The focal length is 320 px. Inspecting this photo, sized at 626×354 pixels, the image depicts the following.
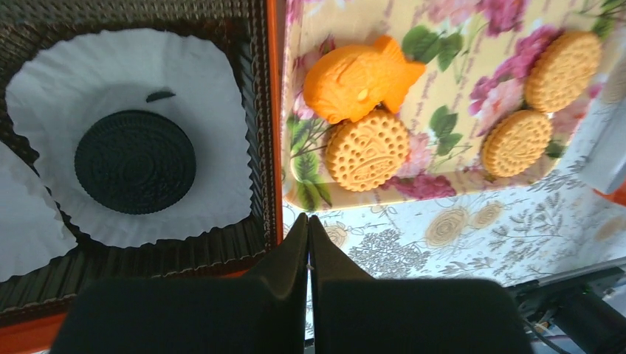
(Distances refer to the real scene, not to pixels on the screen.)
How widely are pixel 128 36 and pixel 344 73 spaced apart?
0.270ft

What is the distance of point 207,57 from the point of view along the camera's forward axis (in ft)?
0.41

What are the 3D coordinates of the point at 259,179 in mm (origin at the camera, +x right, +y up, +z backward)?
(-22, 0, -126)

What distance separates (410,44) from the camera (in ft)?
0.51

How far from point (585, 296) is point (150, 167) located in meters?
0.51

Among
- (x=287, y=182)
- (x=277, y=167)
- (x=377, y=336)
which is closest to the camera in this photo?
(x=377, y=336)

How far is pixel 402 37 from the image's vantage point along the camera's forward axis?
15.4cm

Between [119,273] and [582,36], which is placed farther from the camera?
[582,36]

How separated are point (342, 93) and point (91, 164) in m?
0.11

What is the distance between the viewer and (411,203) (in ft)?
0.75

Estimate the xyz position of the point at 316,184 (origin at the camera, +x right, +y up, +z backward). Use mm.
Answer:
(1, -2, -184)

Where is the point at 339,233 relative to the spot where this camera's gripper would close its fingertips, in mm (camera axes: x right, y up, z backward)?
(20, -18, -70)

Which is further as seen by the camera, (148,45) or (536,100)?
(536,100)

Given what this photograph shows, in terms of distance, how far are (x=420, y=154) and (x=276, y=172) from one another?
4.69 inches

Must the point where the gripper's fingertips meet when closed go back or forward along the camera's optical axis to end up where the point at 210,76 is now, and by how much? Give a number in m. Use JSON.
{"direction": "back", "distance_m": 0.020}

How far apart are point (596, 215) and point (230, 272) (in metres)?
0.40

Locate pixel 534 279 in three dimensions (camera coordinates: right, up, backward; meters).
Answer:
(0.259, -0.117, -0.370)

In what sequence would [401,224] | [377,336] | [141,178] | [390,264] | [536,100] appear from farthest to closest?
1. [390,264]
2. [401,224]
3. [536,100]
4. [141,178]
5. [377,336]

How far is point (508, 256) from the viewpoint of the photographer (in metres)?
0.32

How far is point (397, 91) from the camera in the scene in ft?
0.52

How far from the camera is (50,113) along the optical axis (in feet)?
0.40

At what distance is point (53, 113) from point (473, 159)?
0.23 metres

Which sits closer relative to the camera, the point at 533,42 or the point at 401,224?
the point at 533,42

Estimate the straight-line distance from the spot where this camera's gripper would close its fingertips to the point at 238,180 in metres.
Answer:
0.04

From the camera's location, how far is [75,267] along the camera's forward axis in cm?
13.2

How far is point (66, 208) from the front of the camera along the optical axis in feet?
0.44

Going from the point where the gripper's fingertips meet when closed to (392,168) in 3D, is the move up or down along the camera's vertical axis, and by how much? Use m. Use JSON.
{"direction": "up", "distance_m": 0.026}
